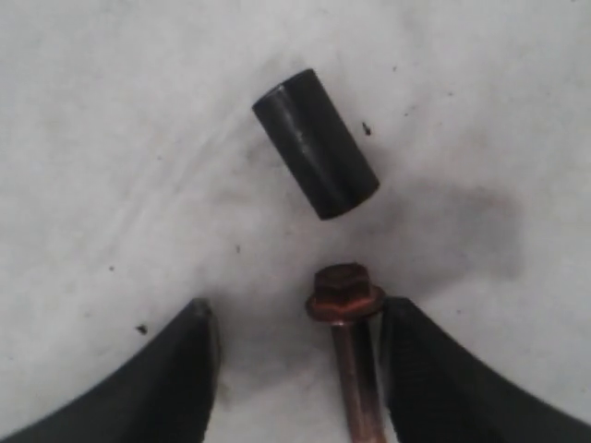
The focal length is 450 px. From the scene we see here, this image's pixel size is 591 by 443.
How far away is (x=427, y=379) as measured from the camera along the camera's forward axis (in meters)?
0.084

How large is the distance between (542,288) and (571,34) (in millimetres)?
80

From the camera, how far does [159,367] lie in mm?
82

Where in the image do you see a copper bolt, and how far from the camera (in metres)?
(350, 332), 0.121 metres

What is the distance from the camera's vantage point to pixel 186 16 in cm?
12.4

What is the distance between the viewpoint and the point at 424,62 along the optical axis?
0.134 meters

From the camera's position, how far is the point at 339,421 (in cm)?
13.8

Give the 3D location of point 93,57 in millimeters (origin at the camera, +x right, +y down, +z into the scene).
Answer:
(-53, -38, 121)

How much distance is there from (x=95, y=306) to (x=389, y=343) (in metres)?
0.079

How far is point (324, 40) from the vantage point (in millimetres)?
129

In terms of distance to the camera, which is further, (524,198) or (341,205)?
(524,198)

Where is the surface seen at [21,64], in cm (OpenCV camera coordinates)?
(-7.0, -3.5, 11.8)

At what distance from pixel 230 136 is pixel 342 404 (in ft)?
0.283

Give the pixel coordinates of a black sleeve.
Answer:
[317, 144]

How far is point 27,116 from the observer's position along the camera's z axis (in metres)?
0.119

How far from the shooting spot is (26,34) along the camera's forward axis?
11.8 cm

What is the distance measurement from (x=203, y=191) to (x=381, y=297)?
0.184 ft
